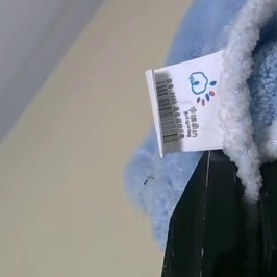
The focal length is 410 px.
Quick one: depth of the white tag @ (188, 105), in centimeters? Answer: 11.4 centimeters
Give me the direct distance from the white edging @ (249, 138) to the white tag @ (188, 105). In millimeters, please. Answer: 24 millimeters
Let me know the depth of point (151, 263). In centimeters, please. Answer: 22.9 centimeters
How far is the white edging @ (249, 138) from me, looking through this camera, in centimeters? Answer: 9.5 centimeters
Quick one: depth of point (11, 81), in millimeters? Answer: 867 millimeters
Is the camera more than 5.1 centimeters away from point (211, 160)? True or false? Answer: true
